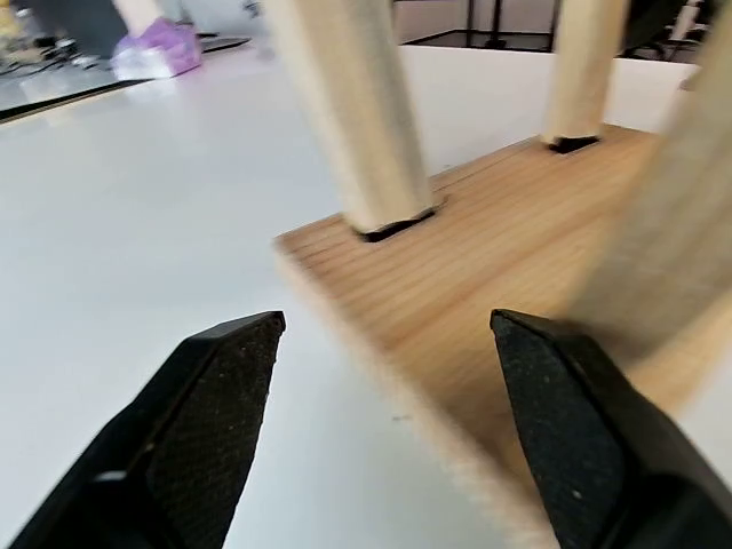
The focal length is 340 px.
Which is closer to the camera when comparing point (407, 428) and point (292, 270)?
point (407, 428)

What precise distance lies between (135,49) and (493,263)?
2.451 ft

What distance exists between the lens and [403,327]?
0.435ft

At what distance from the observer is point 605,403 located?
5.6 centimetres

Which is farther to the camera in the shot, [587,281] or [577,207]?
[577,207]

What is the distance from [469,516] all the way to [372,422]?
0.039 meters

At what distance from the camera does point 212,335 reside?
74 mm

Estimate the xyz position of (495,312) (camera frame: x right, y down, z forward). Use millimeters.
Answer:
(32, 4, 94)

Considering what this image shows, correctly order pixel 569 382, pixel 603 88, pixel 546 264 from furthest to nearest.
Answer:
pixel 603 88 > pixel 546 264 > pixel 569 382

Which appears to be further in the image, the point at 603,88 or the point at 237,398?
the point at 603,88

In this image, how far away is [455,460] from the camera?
105 millimetres

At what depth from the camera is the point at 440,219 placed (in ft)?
0.610

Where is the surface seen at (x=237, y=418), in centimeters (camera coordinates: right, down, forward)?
(-3.0, 2.6, 7.4)

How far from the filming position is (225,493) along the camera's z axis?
0.068 metres

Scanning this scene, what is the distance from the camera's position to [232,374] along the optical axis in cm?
7.3

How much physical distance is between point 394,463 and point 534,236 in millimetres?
121

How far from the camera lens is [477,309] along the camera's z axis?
13.2 cm

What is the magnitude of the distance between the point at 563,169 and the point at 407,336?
6.25 inches

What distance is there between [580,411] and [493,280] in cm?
9.0

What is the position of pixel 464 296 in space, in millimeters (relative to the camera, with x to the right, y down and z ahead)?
(36, 0, 138)

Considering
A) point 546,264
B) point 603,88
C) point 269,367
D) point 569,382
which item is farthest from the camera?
point 603,88

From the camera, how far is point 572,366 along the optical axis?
62mm

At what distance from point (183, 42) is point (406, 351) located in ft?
2.428
